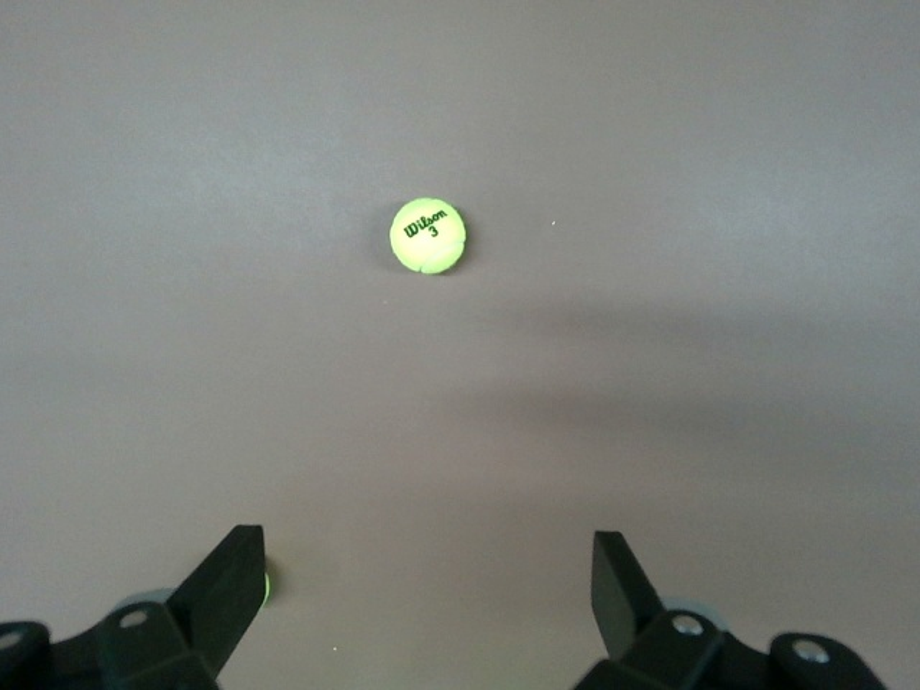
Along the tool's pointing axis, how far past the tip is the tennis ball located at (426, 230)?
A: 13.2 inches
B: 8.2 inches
A: 13.2 inches
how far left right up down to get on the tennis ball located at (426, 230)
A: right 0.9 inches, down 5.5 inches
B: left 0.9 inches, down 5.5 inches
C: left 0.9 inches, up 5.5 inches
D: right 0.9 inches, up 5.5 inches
C: left 0.9 inches, up 5.5 inches
